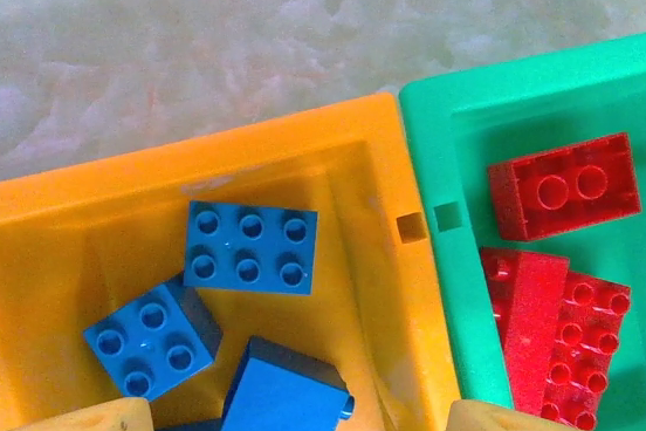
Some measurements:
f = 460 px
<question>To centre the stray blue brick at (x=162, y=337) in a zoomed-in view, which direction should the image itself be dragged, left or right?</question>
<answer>Right</answer>
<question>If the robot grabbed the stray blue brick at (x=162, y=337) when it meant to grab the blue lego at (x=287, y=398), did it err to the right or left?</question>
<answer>Left</answer>
